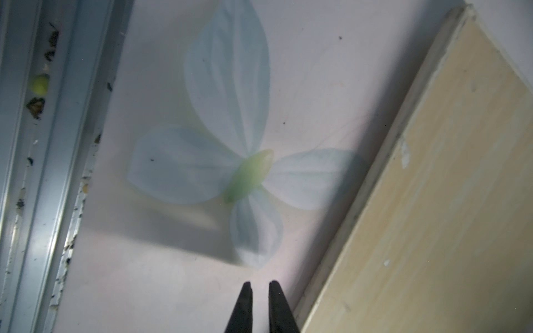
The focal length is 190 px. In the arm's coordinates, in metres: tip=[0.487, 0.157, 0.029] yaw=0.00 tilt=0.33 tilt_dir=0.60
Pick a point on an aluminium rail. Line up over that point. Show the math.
Aluminium rail: at (43, 172)
Going straight down, the gripper lands at: (253, 262)
Error right in the image ≈ -0.087 m
Error up in the image ≈ 0.056 m
Image right, in the arm's axes = (cos(yaw), sin(yaw)) = (cos(0.00), sin(0.00)) = (1.000, 0.000)
Image up, in the arm's axes = (-sin(yaw), cos(yaw)) = (0.000, 1.000)
Move = error right · image right + error up · image up = -0.087 · (1.000, 0.000) + 0.056 · (0.000, 1.000) = (-0.087, 0.056) m
New position = tip + move = (0.487, 0.157) + (-0.087, 0.056) = (0.400, 0.213) m
Distance to move = √((-0.087)² + 0.056²) = 0.103 m
Lined up already (within 0.02 m)? 0.103 ≥ 0.02, so no
